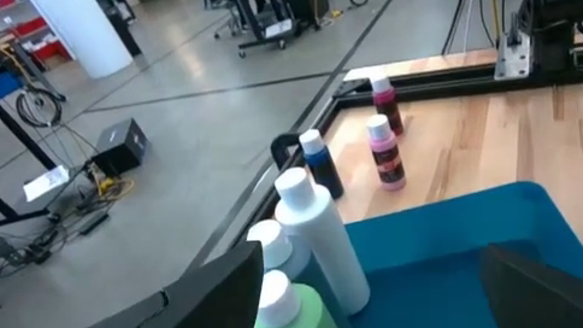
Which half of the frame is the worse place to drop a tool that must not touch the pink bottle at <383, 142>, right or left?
right
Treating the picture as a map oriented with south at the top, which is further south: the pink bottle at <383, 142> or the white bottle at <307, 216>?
the pink bottle
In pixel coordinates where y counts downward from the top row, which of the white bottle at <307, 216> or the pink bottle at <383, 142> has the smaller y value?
the pink bottle
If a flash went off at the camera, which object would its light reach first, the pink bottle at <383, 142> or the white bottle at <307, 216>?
the white bottle
